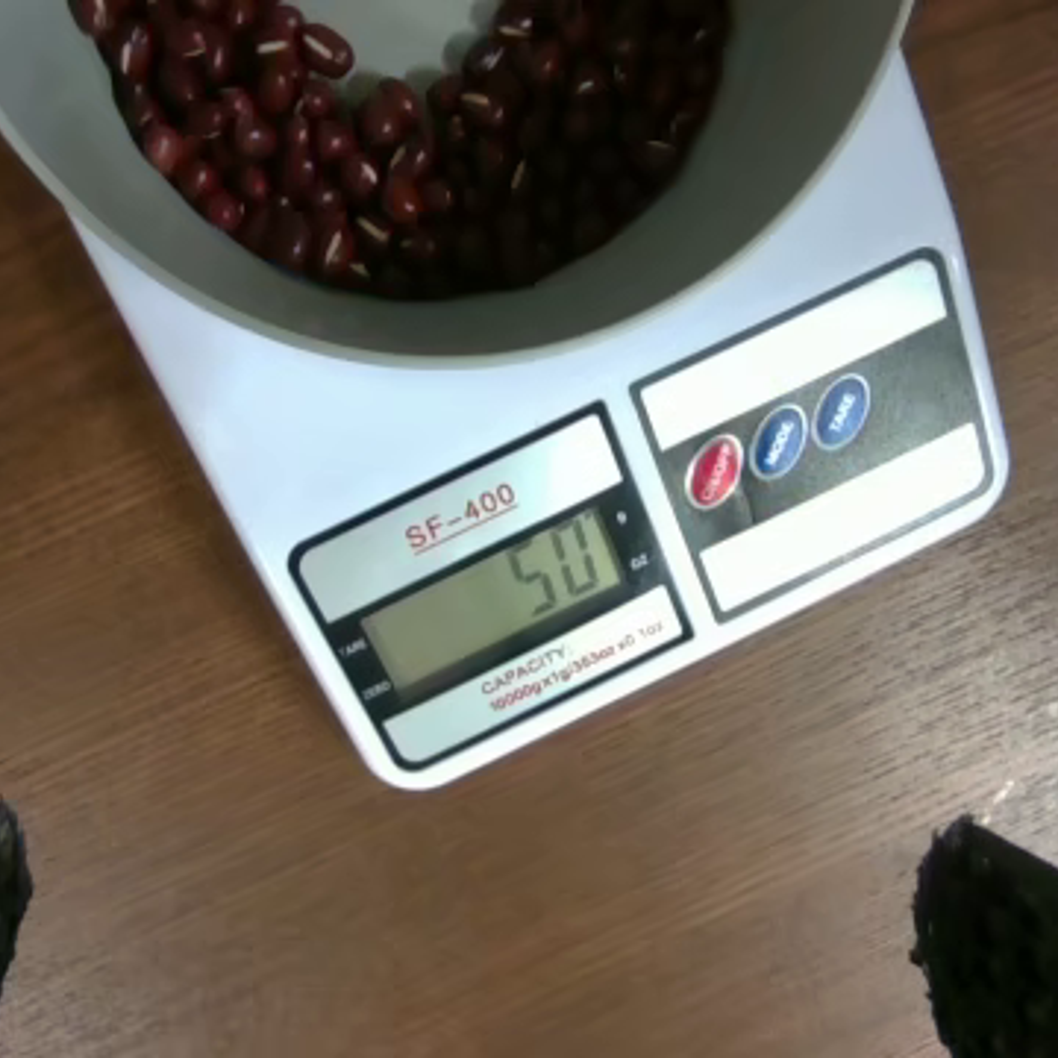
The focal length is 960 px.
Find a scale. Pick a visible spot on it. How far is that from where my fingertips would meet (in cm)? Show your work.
Where the fingertips would meet: at (481, 868), depth: about 9.5 cm
Scale: at (530, 527), depth: about 19.0 cm
Forward = object depth - fingertip depth = 19.0 - 9.5 = 9.5 cm
Right of the fingertips: about 0.9 cm
Down from the fingertips: about -3.4 cm
Straight-line distance = sqrt(forward^2 + right^2 + down^2) = sqrt(9.5^2 + 0.9^2 + (-3.4)^2) = 10.1 cm
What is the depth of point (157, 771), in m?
0.210
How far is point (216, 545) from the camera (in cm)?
20.2
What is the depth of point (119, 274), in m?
0.168
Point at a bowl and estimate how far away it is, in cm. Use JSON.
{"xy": [812, 45], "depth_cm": 13.7}
